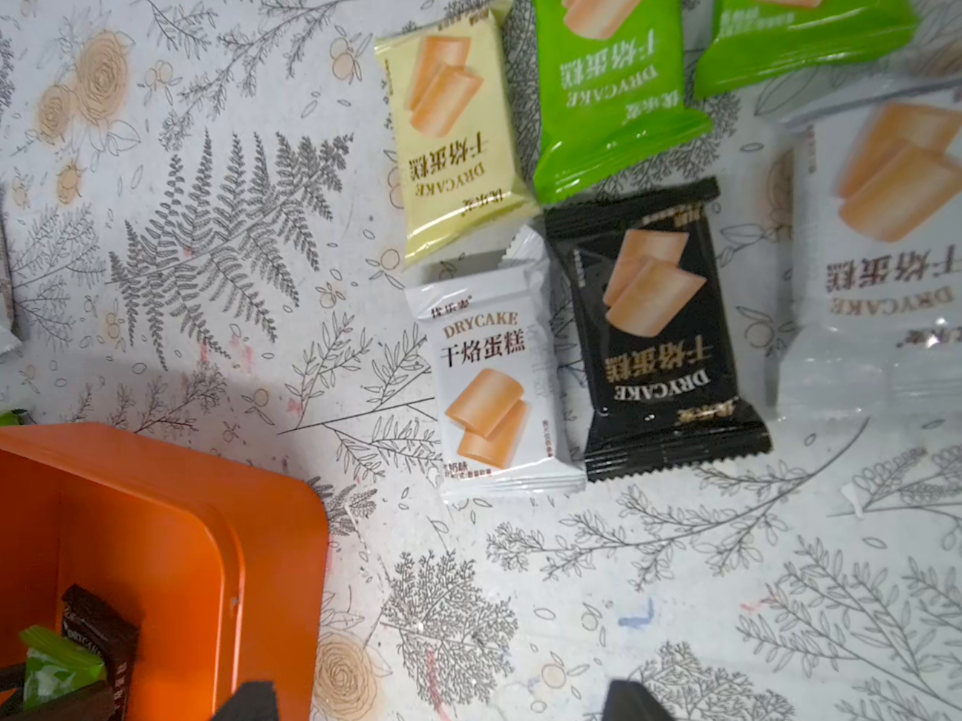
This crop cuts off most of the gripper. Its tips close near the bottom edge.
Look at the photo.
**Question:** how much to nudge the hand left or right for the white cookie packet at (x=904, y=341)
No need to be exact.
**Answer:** The side-to-side move that centers the gripper on the white cookie packet at (x=904, y=341) is 13 centimetres to the right.

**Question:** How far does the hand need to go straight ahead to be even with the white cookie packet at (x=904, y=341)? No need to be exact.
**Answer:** Projected onto the approach axis, the distance from the fingertips to the white cookie packet at (x=904, y=341) comes to 7 centimetres.

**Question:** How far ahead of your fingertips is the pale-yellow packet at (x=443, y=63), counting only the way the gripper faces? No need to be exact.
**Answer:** The along-axis distance from the fingertips to the pale-yellow packet at (x=443, y=63) works out to 15 centimetres.

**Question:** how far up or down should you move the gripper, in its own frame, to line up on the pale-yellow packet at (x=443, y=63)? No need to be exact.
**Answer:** For the arm to point straight at the pale-yellow packet at (x=443, y=63), its up/down shift in the tool frame is 12 centimetres up.

